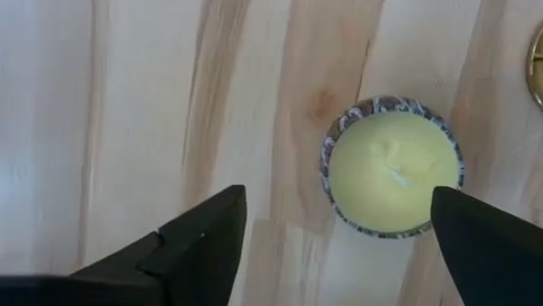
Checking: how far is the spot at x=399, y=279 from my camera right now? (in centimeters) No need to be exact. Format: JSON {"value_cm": 22}
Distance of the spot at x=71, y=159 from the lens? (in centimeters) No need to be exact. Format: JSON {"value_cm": 23}
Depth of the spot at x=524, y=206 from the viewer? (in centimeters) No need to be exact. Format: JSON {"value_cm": 20}
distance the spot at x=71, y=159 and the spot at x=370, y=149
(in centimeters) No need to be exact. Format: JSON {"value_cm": 18}
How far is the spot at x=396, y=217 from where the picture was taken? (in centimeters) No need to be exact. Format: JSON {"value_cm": 17}
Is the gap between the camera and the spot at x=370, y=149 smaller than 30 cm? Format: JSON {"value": true}
